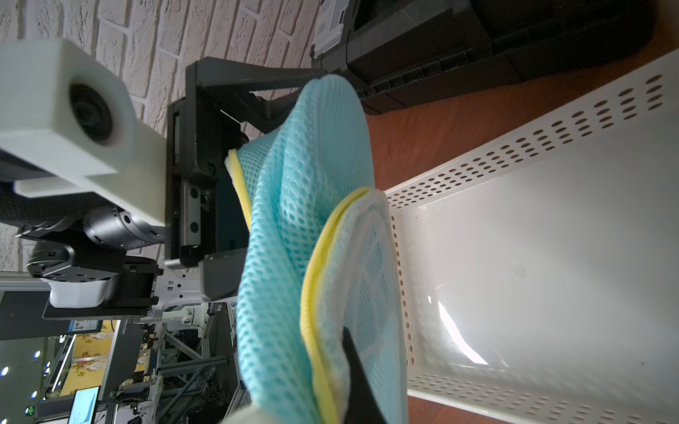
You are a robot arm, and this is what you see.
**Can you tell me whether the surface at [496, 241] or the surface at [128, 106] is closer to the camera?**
The surface at [128, 106].

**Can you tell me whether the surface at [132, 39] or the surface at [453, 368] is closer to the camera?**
The surface at [453, 368].

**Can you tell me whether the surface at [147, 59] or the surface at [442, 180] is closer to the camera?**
The surface at [442, 180].

